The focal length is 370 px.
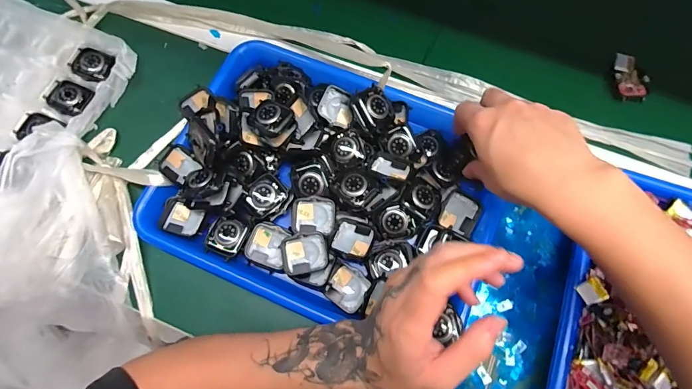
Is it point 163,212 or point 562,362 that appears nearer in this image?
point 562,362

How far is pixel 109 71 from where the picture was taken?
0.429 m

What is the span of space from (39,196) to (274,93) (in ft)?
0.841

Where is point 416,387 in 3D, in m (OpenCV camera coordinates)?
(0.047, 0.129, 0.247)

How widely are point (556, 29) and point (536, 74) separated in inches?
4.23

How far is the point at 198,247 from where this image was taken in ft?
1.170

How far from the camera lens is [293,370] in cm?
28.4

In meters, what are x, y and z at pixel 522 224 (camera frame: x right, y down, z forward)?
(0.182, 0.031, 0.382)

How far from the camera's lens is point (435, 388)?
24.3cm

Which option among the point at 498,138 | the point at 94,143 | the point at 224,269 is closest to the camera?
the point at 498,138

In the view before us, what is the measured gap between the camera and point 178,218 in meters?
0.374

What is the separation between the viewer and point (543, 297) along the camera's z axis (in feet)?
1.178

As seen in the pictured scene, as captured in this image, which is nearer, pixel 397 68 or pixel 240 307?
pixel 240 307

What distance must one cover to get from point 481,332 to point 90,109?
0.452 meters

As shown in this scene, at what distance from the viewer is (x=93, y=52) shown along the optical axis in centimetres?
43.4

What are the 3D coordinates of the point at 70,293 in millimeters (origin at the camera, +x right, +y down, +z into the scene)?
(-267, 96, 359)

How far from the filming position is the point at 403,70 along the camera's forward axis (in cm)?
43.4

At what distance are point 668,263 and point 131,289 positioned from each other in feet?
1.403

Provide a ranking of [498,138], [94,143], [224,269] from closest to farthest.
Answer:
1. [498,138]
2. [224,269]
3. [94,143]

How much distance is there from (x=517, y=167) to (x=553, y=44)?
81.9 cm

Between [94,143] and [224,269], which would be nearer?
[224,269]

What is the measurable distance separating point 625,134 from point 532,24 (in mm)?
635

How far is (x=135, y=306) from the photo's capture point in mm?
358
